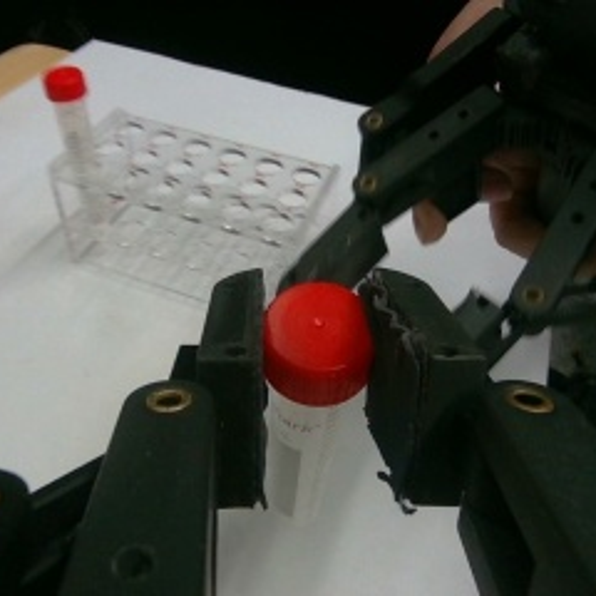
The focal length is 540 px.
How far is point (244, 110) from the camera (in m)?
0.501
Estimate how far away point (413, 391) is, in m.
0.073
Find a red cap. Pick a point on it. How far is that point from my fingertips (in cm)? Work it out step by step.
Where the fingertips would meet: pixel (311, 334), depth ≈ 11.4 cm
Red cap: pixel (314, 334), depth ≈ 8.5 cm
Ahead = object depth - fingertip depth = 8.5 - 11.4 = -2.9 cm
Right of the fingertips ≈ -0.2 cm
Down from the fingertips ≈ -0.2 cm
Distance = √(ahead² + right² + down²) = √((-2.9)² + (-0.2)² + (-0.2)²) = 2.9 cm
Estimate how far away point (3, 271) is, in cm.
35.1
